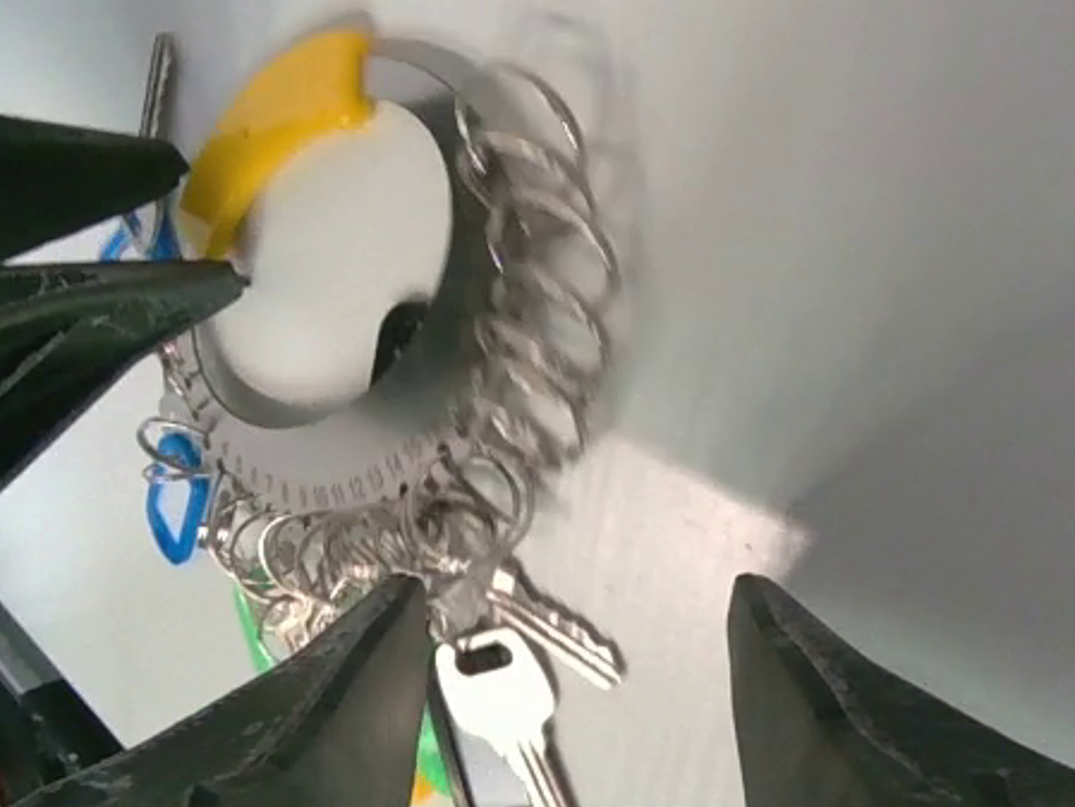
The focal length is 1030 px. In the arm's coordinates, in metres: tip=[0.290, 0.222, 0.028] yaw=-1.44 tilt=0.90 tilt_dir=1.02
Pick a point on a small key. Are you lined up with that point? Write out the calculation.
Small key: at (492, 666)
Going straight down, the gripper lands at: (675, 544)
Error right in the image ~ -0.043 m
Error up in the image ~ -0.040 m
Image right, in the arm's axes = (cos(yaw), sin(yaw)) = (cos(-1.44), sin(-1.44)) = (0.130, -0.991)
Image up, in the arm's axes = (-sin(yaw), cos(yaw)) = (0.991, 0.130)
Move = error right * image right + error up * image up = -0.043 * (0.130, -0.991) + (-0.040) * (0.991, 0.130) = (-0.045, 0.037) m
Goal = tip + move = (0.290, 0.222) + (-0.045, 0.037) = (0.245, 0.259) m
Length of the move = sqrt((-0.045)**2 + 0.037**2) = 0.058 m
Lined up (within 0.02 m)? 0.058 >= 0.02, so no
